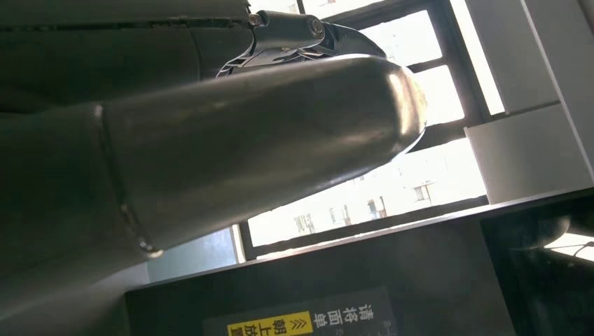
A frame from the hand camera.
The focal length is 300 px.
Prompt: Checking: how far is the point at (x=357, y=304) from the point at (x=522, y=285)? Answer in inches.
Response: Approximately 6.2in.

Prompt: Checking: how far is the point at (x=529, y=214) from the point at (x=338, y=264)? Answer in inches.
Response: Approximately 7.6in.

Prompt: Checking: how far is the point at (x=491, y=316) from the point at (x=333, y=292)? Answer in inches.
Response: Approximately 5.9in.

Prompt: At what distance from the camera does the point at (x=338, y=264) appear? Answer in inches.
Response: Approximately 12.5in.

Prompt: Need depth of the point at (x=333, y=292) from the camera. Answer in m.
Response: Approximately 0.315m.

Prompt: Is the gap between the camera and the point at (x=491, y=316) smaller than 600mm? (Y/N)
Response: Y.

